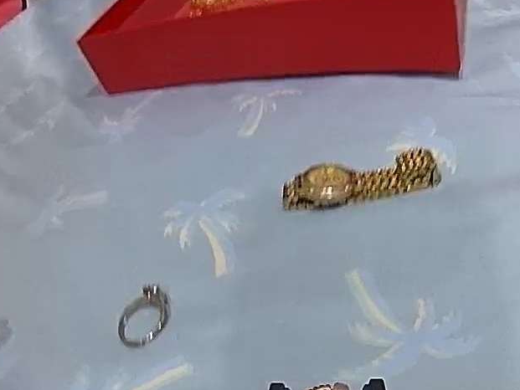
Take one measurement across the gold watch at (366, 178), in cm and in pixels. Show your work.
Physical size ~ 6.4 cm
Opposite edges: (283, 192), (437, 167)
Size in pixels = sqrt((437 - 283)**2 + (192 - 167)**2) = 156 px
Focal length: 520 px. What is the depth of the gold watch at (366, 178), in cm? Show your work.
Distance from the camera = focal length * physical size / size in pixels = 520 * 6.4 / 156 = 21.3 cm
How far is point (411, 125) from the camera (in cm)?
23.8
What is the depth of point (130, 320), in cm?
18.5
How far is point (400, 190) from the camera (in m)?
0.207
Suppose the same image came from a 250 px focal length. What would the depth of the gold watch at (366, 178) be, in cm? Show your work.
Distance from the camera = focal length * physical size / size in pixels = 250 * 6.4 / 156 = 10.3 cm
